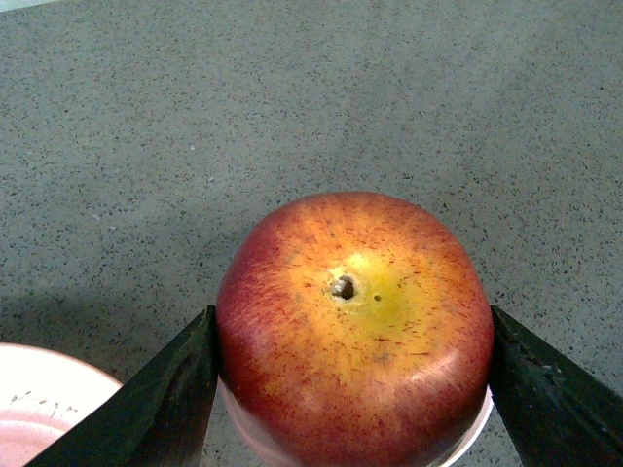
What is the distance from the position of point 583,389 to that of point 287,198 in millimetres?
198

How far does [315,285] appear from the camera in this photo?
85 millimetres

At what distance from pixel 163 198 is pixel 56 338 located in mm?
95

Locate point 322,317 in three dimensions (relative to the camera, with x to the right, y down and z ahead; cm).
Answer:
(0.2, 1.6, 8.2)

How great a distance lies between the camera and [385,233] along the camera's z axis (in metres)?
0.091

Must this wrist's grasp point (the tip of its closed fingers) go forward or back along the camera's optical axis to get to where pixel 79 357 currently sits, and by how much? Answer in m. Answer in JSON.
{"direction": "forward", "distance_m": 0.086}

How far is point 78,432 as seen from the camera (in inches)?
2.39

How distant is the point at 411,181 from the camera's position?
268 millimetres

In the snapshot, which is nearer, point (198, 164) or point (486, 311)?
point (486, 311)

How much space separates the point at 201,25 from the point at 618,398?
35.9 cm

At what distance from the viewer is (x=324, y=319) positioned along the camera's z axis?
0.081 metres

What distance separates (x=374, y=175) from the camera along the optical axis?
0.267 metres

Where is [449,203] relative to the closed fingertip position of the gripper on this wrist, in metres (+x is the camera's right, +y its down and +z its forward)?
(0.085, -0.045, 0.161)

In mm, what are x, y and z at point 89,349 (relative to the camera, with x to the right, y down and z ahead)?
(-110, 55, 190)

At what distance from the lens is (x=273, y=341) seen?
0.265 ft

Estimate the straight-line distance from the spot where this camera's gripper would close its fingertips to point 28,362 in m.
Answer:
0.149

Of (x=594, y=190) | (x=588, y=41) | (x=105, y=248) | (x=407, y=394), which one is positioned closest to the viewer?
(x=407, y=394)

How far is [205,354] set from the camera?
85 millimetres

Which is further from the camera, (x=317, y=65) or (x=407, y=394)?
(x=317, y=65)

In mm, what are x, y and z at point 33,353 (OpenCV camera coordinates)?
(-118, 49, 164)

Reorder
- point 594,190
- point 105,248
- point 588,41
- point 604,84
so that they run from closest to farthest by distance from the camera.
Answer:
point 105,248
point 594,190
point 604,84
point 588,41

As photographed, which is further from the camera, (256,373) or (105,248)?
(105,248)

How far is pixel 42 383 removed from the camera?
0.170 m

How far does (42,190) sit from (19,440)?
0.456ft

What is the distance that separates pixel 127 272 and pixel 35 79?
0.174 metres

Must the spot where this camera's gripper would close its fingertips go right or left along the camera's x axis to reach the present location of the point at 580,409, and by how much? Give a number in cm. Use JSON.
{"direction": "right", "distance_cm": 3.8}

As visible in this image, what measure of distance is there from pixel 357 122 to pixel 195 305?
0.577ft
